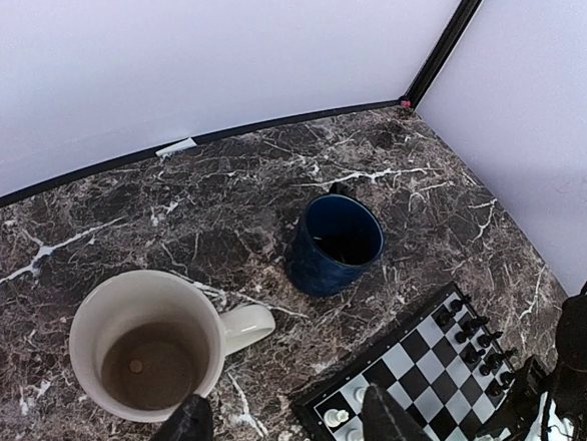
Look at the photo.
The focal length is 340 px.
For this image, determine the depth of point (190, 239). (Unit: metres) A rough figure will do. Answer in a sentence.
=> In camera coordinates, point (190, 239) has a depth of 0.38 metres.
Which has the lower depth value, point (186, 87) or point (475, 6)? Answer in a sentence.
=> Looking at point (186, 87) and point (475, 6), what sits nearer the lens is point (186, 87).
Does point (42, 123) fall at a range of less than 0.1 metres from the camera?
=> no
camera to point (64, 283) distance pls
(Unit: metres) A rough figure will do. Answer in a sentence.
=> Point (64, 283) appears at a camera distance of 0.30 metres.
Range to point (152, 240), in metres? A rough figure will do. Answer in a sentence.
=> Point (152, 240) lies at roughly 0.36 metres from the camera.
